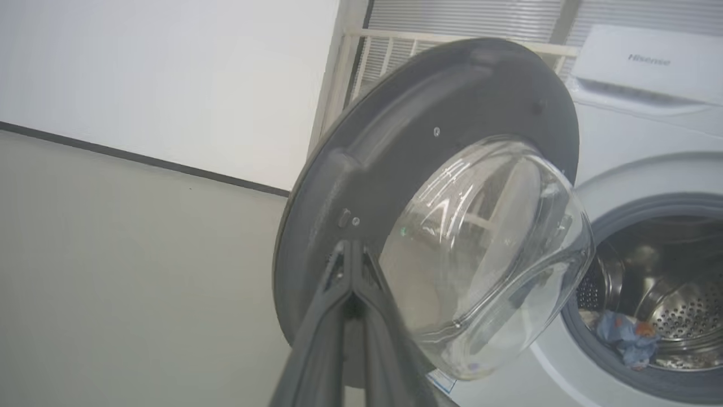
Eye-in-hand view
Query: Please report the distance between the lens and the spot at <509, 298>. Use cm. Number only.
Result: 25.9
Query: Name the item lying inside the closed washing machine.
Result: The machine is open; a blue cloth is inside
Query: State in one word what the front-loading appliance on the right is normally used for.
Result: Laundry
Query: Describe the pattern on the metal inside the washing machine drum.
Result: Small round holes
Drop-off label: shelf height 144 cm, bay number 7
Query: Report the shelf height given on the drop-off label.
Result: The shelf height on the label is 144 cm.
